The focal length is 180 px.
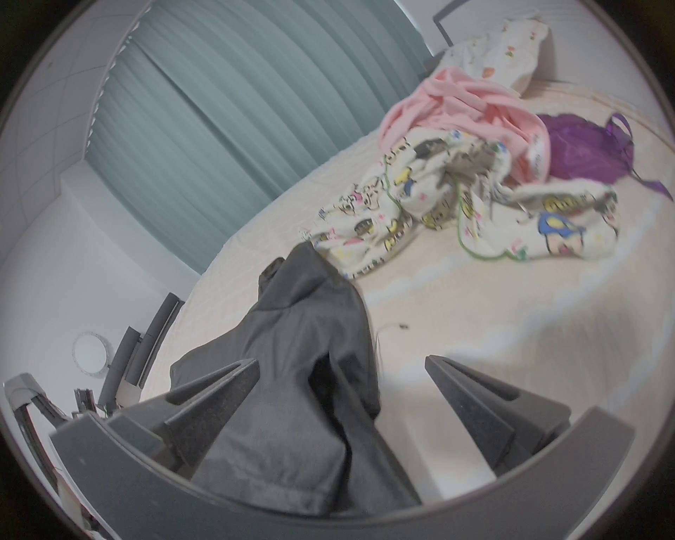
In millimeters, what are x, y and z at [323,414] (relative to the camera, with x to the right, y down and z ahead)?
(-10, 102, 108)

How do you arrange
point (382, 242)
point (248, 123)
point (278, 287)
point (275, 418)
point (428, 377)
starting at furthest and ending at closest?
point (248, 123) > point (278, 287) > point (382, 242) > point (275, 418) > point (428, 377)

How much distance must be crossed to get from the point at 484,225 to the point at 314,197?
0.492 m

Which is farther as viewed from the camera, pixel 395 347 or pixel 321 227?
pixel 321 227

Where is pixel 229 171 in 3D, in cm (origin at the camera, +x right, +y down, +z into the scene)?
(-91.8, -83.7, 128.4)

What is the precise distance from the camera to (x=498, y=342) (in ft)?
0.284

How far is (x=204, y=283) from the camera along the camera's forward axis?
86.7 centimetres

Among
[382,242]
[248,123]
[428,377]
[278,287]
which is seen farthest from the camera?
[248,123]

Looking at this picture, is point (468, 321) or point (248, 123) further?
point (248, 123)

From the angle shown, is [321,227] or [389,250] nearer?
[389,250]

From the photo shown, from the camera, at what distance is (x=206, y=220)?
1625mm

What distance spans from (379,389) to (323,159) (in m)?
1.463

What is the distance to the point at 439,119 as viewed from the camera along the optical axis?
0.147m

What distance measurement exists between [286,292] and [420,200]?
17.9 centimetres

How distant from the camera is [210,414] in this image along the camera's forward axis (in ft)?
0.158

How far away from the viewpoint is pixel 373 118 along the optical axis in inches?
40.78

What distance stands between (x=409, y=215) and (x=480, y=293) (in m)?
0.103

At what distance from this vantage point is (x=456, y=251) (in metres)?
0.146

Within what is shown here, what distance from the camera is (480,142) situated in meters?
0.107

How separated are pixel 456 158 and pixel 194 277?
286.9 centimetres

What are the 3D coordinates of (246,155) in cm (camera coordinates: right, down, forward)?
(-72.2, -91.1, 120.1)

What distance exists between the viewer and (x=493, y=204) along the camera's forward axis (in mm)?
126

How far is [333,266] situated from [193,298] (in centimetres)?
102.8
